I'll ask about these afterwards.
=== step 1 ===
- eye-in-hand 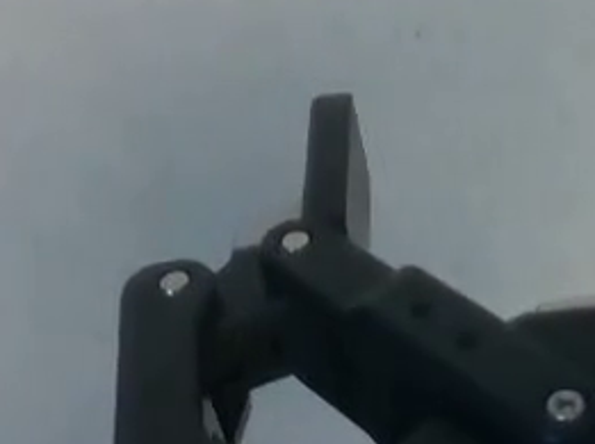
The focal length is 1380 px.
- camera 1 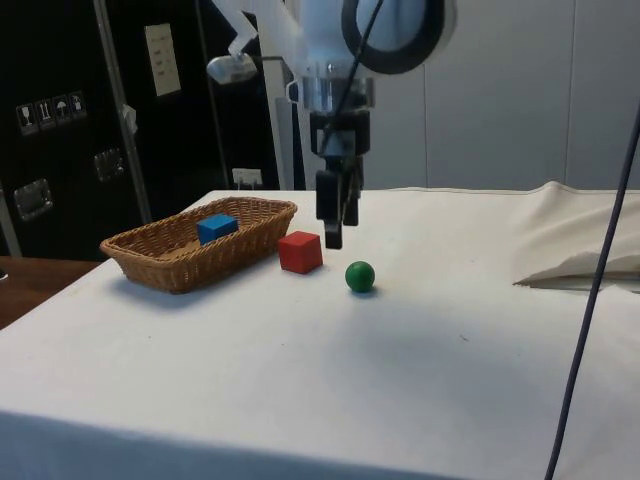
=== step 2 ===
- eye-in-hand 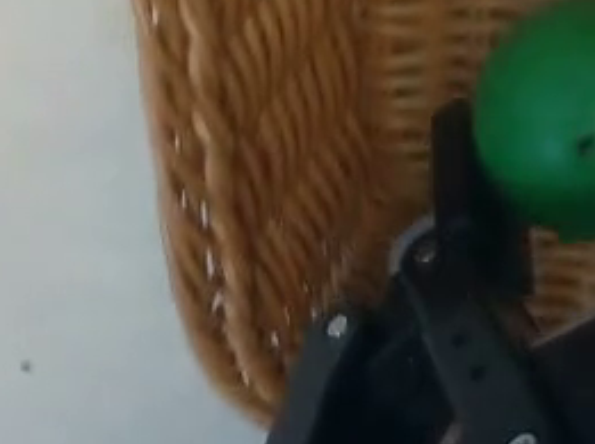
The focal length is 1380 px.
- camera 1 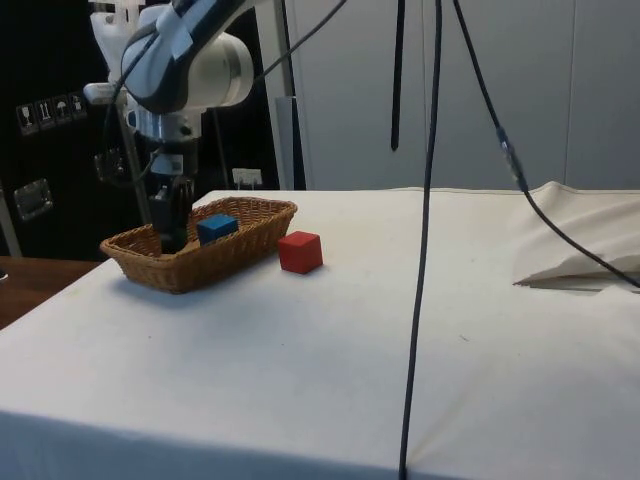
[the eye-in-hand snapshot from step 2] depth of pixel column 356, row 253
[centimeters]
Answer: About 30.5 centimeters.
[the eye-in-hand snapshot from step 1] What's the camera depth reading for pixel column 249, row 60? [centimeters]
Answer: Estimated at 36.3 centimeters.
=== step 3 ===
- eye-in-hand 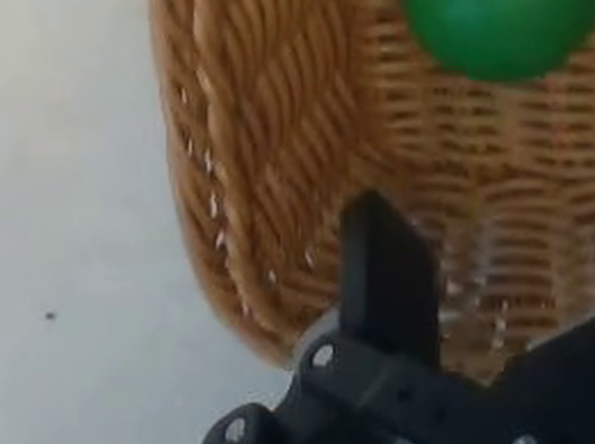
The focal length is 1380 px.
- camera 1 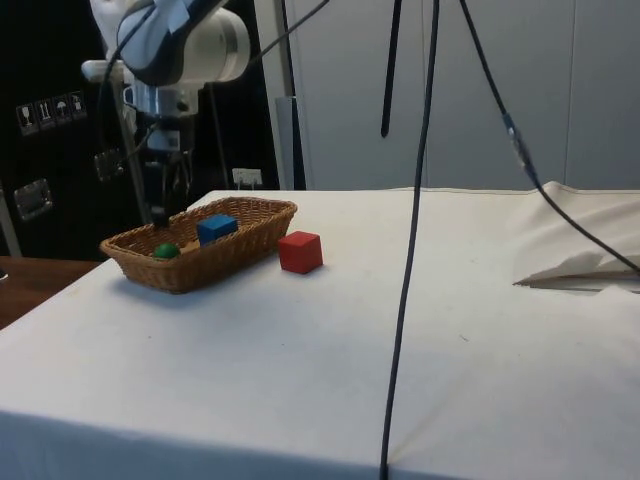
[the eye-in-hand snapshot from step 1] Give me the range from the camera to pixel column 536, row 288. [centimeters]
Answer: 39.6 centimeters.
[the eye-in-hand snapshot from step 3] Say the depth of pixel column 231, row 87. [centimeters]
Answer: I'd estimate 29.7 centimeters.
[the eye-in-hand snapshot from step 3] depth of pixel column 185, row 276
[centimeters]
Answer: Estimated at 40.4 centimeters.
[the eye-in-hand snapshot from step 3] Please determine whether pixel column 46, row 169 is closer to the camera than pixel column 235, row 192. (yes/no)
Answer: no
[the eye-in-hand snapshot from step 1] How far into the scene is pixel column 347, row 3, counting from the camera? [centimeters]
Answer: Around 35.0 centimeters.
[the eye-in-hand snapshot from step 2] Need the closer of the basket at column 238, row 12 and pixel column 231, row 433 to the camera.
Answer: The basket at column 238, row 12, it seems.
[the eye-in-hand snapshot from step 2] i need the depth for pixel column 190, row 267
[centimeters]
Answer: 27.3 centimeters from the camera.
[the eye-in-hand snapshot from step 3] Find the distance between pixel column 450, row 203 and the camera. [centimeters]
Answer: 34.7 centimeters.
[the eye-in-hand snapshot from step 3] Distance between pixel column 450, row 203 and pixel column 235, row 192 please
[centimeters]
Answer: About 6.5 centimeters apart.
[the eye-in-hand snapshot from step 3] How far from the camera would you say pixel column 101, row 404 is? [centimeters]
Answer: Somewhere near 44.0 centimeters.
